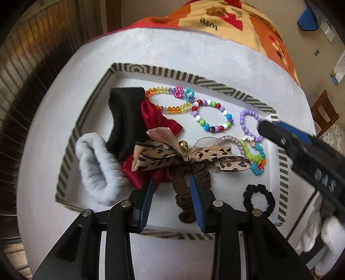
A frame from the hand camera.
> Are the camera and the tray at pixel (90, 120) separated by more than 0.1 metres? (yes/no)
yes
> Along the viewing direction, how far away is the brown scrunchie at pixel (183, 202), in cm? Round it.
13 centimetres
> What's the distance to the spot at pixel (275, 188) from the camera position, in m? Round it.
0.18 metres
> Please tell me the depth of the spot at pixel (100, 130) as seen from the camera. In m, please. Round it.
0.17 metres
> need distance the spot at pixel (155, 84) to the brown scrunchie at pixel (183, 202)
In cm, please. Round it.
19 centimetres
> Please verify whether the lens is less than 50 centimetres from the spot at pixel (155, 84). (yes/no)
yes
